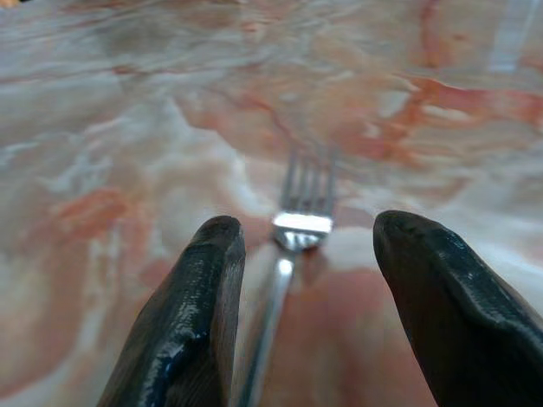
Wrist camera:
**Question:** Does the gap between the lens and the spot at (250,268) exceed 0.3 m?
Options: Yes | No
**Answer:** No

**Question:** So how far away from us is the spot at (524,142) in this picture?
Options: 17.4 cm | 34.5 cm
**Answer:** 17.4 cm

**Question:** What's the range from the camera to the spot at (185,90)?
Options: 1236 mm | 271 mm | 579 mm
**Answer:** 271 mm

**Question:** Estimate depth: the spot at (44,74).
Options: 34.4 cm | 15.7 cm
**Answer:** 34.4 cm

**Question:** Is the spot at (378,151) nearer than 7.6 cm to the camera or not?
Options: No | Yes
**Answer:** No

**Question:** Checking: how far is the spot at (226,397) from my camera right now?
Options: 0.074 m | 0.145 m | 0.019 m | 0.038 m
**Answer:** 0.074 m

